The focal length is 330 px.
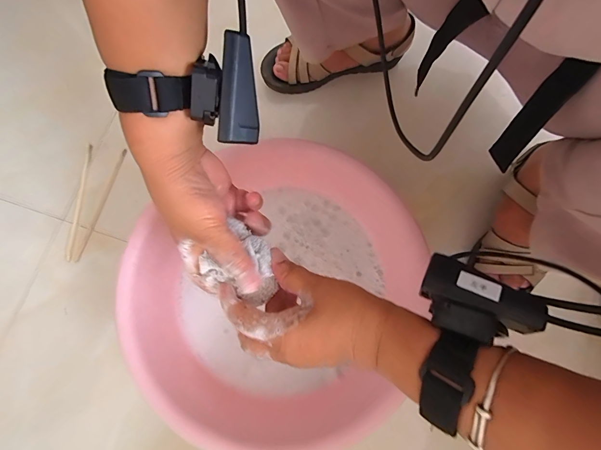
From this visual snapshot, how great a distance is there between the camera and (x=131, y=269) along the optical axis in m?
0.374

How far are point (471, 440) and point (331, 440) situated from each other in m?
0.187

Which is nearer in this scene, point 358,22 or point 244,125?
point 244,125

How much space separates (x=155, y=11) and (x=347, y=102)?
434 mm

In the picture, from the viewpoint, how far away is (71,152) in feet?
1.834

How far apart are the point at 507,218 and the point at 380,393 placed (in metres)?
0.284

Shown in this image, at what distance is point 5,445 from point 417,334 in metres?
0.593

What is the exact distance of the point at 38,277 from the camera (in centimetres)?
50.0

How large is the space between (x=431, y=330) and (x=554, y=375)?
65 mm

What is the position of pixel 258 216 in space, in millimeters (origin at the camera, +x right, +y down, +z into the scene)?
(-37, -7, 286)

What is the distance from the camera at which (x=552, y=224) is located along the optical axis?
0.340 metres

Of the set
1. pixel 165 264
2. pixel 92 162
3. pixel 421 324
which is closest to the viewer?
pixel 421 324

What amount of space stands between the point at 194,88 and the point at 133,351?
285 millimetres

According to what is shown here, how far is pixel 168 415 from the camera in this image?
1.087 ft

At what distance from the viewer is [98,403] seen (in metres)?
0.475

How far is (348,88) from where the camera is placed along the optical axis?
1.890 feet

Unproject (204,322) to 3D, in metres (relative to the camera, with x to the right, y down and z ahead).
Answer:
(-0.129, 0.132, 0.446)

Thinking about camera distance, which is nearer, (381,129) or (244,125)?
(244,125)

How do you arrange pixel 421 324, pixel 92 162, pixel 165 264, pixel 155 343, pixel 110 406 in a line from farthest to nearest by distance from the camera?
1. pixel 92 162
2. pixel 110 406
3. pixel 165 264
4. pixel 155 343
5. pixel 421 324

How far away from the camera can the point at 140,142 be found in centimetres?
22.5

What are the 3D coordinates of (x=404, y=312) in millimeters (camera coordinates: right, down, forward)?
(71, 60, 225)

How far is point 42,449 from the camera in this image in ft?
1.503

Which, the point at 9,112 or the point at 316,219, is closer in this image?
the point at 316,219
